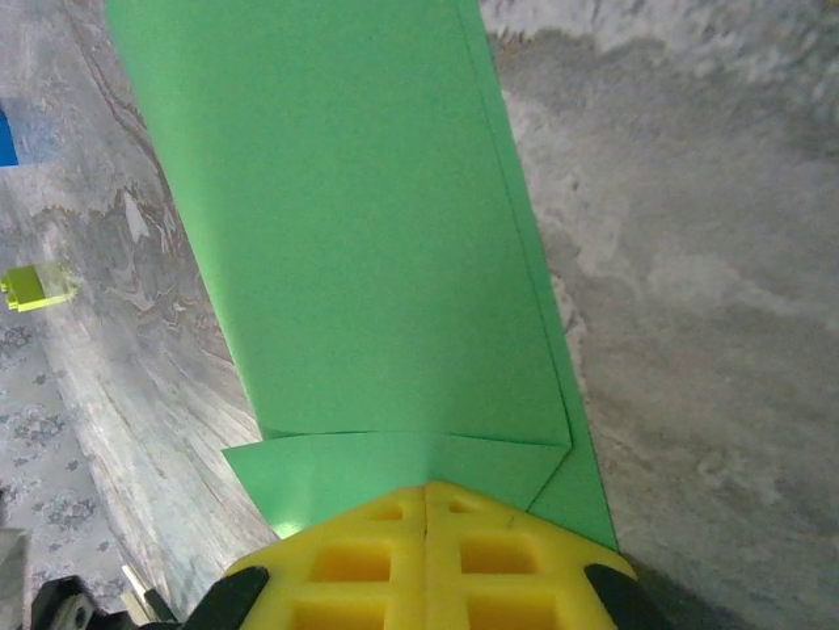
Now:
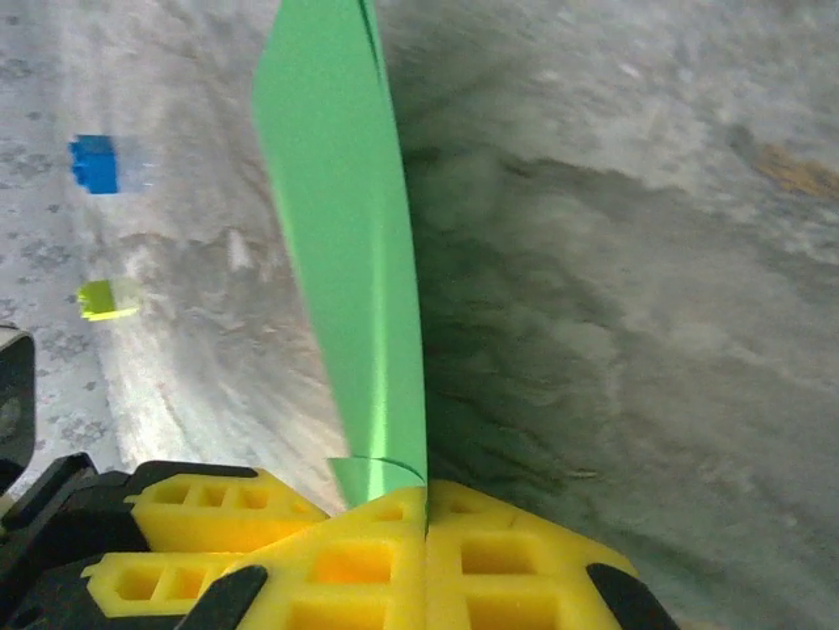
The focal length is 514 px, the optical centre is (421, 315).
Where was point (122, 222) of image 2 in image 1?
[29, 198]
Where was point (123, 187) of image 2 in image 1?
[22, 156]
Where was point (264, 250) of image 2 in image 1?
[157, 213]
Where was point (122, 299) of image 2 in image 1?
[48, 286]
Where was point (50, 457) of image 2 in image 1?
[6, 459]
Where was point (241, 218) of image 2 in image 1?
[130, 177]
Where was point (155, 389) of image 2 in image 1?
[95, 380]
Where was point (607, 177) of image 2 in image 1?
[541, 43]
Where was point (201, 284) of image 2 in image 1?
[110, 260]
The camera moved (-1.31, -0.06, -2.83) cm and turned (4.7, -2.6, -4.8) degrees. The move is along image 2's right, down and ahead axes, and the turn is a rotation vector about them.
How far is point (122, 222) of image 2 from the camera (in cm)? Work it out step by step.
In image 1: (29, 198)
Lens distortion: small
Without the rotation = (29, 198) rotated by (-4.7, 2.6, 4.8) degrees = (80, 215)
Disparity in x = 80 - 122 = -42 px
Pixels from centre = 80 - 421 = -341 px
Depth = (focal length × move right - pixels from centre × move ahead) / disparity = (514 × (-1.31) - (-341) × (-2.83)) / (-42) = (-673.34 - 965.03) / (-42) = -1638.37 / (-42) = 39.0 cm
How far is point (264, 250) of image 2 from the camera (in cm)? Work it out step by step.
In image 1: (157, 213)
Lens distortion: small
Without the rotation = (157, 213) rotated by (-4.7, 2.6, 4.8) degrees = (197, 238)
Disparity in x = 197 - 264 = -67 px
Pixels from centre = 197 - 421 = -224 px
Depth = (focal length × move right - pixels from centre × move ahead) / disparity = (514 × (-1.31) - (-224) × (-2.83)) / (-67) = (-673.34 - 633.92) / (-67) = -1307.26 / (-67) = 19.5 cm
